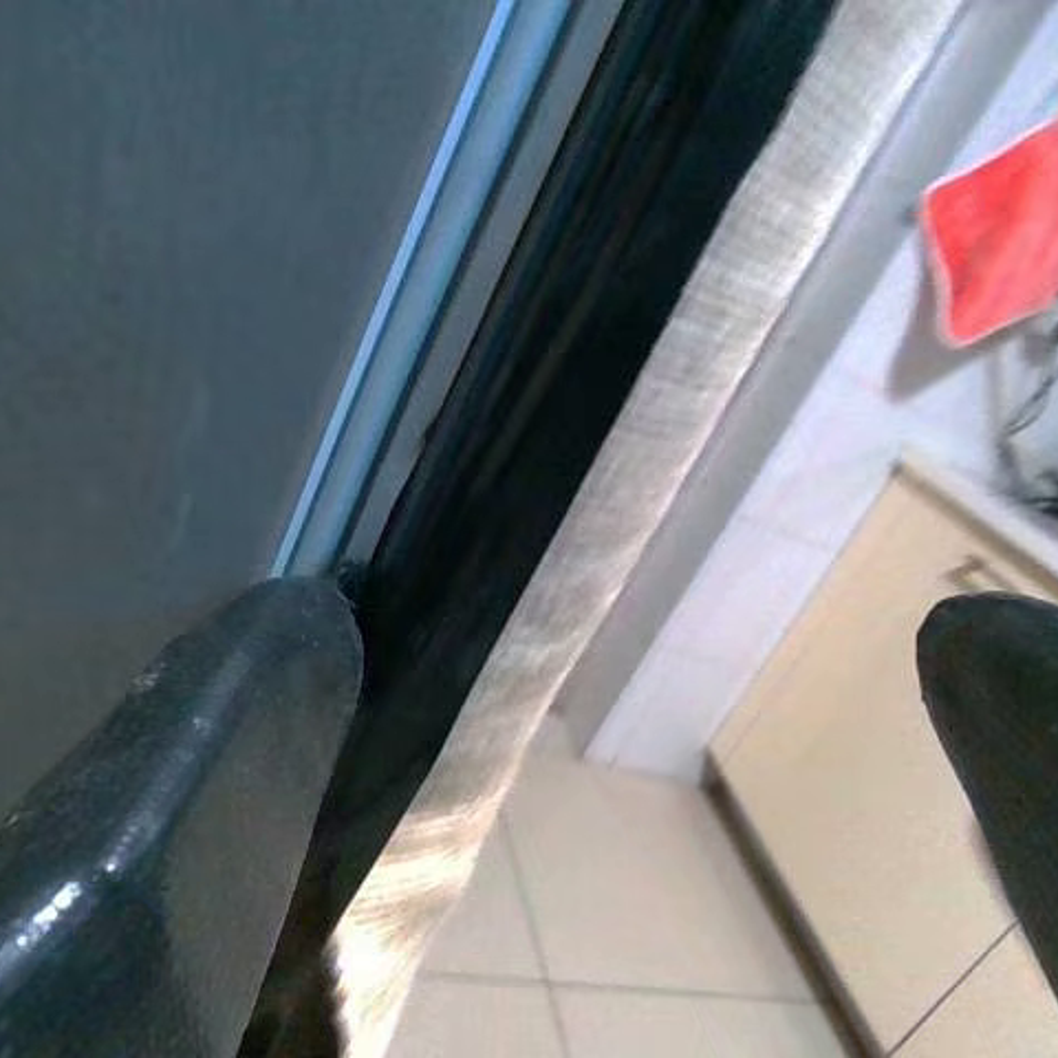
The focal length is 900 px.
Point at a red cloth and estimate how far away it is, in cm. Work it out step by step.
Pixel: (1001, 225)
Edge pixels: (975, 168), (1045, 308)
Size in pixels = sqrt((1045 - 975)^2 + (308 - 168)^2) = 157 px
Real size: about 17.6 cm
Depth = focal length * real size / size in pixels = 900 * 17.6 / 157 = 100.9 cm
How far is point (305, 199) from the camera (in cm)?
9.0
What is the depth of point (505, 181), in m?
0.09
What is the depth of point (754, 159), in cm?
7.8
